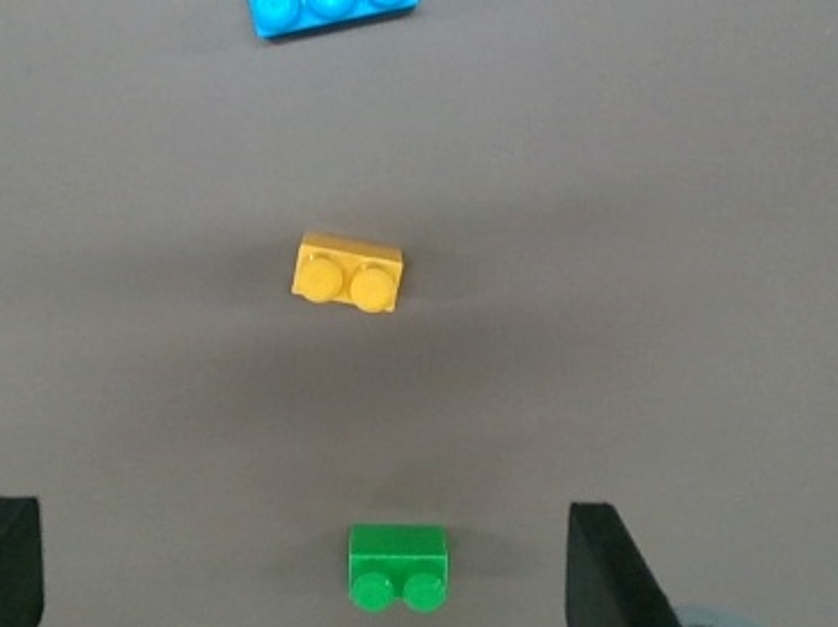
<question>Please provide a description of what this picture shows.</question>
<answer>The picture shows a blue, a yellow and a green toy building brick spread out on a plain grey surface, with two dark gripper fingers visible at the bottom.</answer>
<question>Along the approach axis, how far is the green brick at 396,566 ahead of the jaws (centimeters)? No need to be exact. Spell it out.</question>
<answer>thirty-eight centimetres</answer>
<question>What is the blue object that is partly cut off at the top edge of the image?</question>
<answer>It is a blue toy building brick with round studs.</answer>
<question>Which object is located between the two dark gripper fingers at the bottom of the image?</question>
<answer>A green toy brick is located between the two gripper fingers.</answer>
